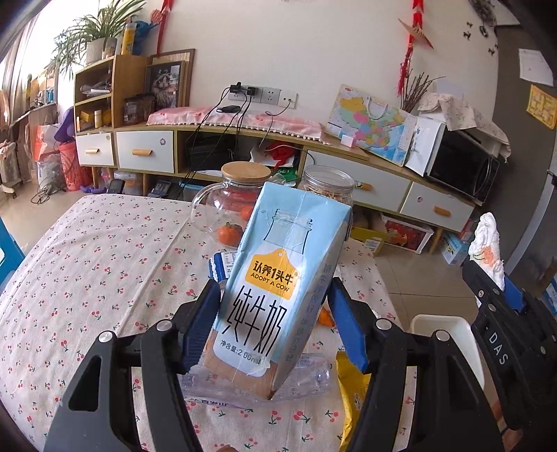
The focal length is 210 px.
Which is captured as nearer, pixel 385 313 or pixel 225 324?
pixel 225 324

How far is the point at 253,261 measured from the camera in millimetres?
107

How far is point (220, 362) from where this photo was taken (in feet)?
0.318

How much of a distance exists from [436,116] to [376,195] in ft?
1.590

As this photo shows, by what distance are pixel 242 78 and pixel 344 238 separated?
1095 millimetres

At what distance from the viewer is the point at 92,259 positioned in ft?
0.913

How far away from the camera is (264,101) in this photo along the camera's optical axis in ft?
3.055

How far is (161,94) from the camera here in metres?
0.896

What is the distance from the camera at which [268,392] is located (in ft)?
0.283

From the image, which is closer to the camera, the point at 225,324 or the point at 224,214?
the point at 225,324

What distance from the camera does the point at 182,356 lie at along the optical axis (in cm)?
6.0

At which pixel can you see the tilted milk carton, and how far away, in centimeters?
(279,278), 10.1 centimeters

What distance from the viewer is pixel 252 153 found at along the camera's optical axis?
87.3cm

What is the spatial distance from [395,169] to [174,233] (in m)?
0.886

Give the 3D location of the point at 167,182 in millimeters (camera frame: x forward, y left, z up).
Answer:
(940, 521, 232)

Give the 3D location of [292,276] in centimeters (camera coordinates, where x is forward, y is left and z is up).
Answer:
(9.9, -0.9, -2.2)

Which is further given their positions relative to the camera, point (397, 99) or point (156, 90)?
point (156, 90)

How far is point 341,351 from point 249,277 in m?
0.186
